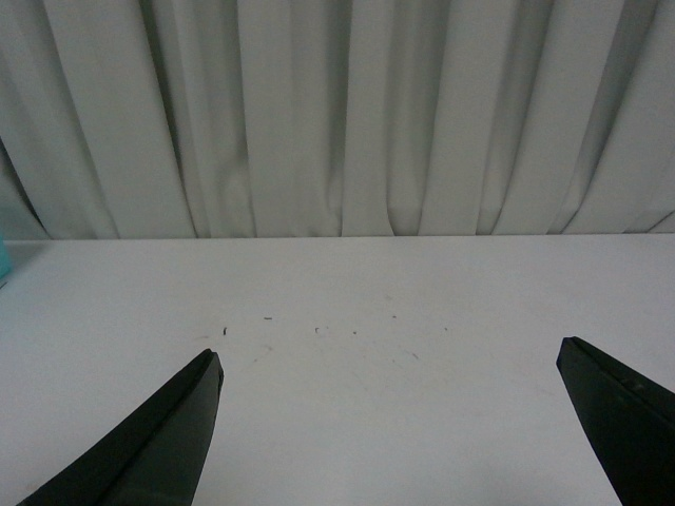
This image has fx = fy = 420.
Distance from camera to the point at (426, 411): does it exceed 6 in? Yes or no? yes
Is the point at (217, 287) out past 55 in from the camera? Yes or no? no
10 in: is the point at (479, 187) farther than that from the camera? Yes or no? yes
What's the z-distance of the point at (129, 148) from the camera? approximately 22.4 in
